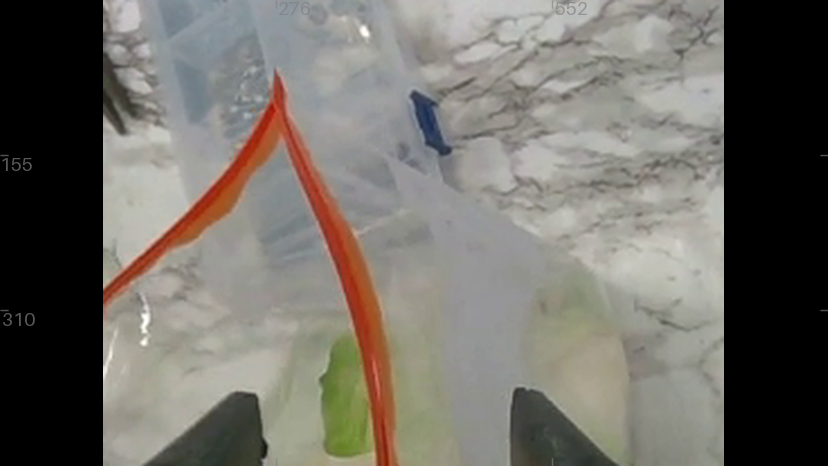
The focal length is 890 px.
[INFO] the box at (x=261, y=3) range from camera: 18.4 inches
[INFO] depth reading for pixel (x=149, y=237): 20.9 inches
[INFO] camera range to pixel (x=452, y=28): 17.8 inches
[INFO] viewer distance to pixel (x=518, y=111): 16.9 inches
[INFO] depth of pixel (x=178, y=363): 20.0 inches
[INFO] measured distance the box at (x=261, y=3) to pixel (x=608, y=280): 9.0 inches
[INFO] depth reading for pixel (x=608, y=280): 15.6 inches
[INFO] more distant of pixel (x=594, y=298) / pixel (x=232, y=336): pixel (x=232, y=336)
